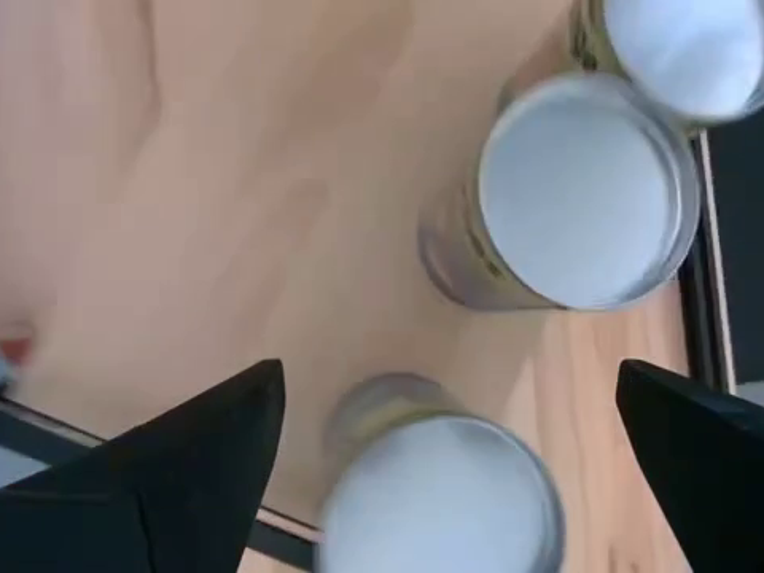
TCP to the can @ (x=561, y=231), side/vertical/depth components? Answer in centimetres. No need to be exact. 3 centimetres to the right / 2 centimetres up / 5 centimetres forward
